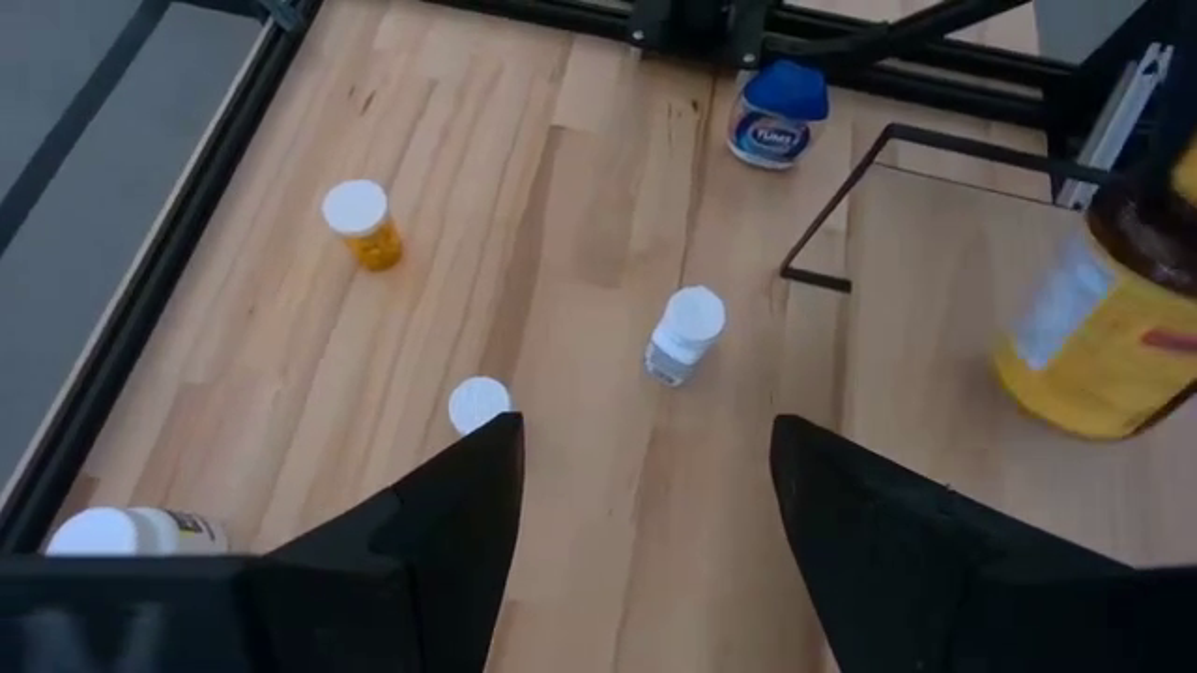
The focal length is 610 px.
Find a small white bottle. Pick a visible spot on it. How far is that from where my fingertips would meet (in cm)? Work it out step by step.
Where the fingertips would meet: pixel (658, 448), depth ≈ 11.0 cm
Small white bottle: pixel (687, 329), depth ≈ 40.1 cm
Ahead = object depth - fingertip depth = 40.1 - 11.0 = 29.1 cm
Right of the fingertips ≈ 4.6 cm
Down from the fingertips ≈ -2.7 cm
Distance = √(ahead² + right² + down²) = √(29.1² + 4.6² + (-2.7)²) = 29.6 cm
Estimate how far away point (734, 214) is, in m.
0.54
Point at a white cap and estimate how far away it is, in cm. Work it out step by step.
Location: (479, 400)
Edge pixels: (450, 416), (502, 386)
Size in pixels = √((502 - 450)² + (416 - 386)²) = 60 px
Real size ≈ 3.7 cm
Depth = focal length × real size / size in pixels = 610 × 3.7 / 60 = 37.6 cm
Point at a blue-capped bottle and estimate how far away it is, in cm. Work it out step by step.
Location: (782, 103)
Edge pixels: (753, 165), (802, 68)
Size in pixels = √((802 - 753)² + (165 - 68)²) = 109 px
Real size ≈ 8.8 cm
Depth = focal length × real size / size in pixels = 610 × 8.8 / 109 = 49.2 cm
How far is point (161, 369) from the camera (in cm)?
44.8
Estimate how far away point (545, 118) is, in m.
0.56
